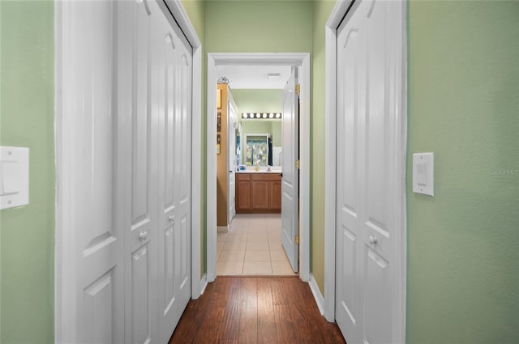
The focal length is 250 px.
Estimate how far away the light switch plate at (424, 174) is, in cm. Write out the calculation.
Opposite edges: (423, 152), (423, 194)
Physical size ~ 12.9 cm
Size in pixels = 194 - 152 = 42 px
Distance from the camera = focal length * physical size / size in pixels = 250 * 12.9 / 42 = 76.8 cm
